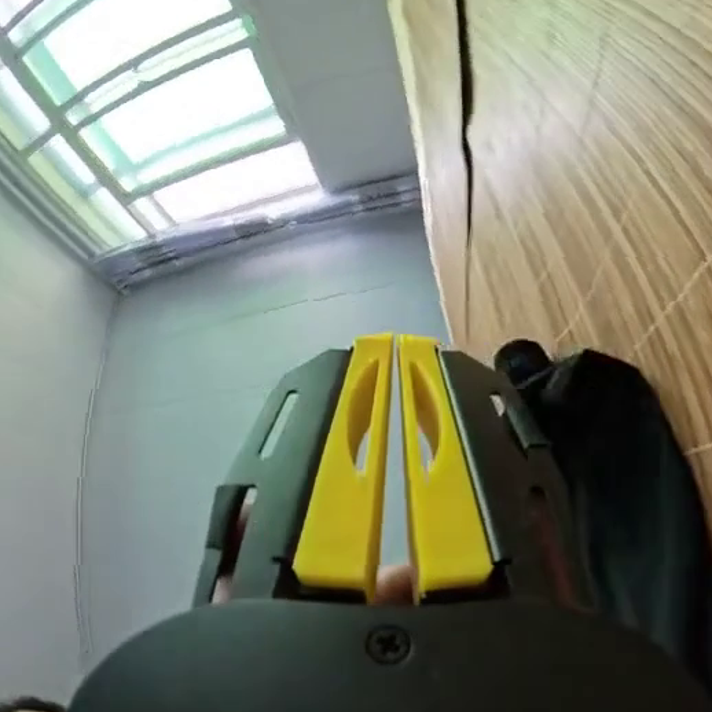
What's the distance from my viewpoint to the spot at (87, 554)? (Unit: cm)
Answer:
217.9
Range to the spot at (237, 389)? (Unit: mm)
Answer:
2320
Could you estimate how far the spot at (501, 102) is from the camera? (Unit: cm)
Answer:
36.5
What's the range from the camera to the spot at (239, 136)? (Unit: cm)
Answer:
222.7
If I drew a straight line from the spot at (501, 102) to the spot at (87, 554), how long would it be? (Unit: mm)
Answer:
3256
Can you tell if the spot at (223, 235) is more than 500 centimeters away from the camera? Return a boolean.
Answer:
false
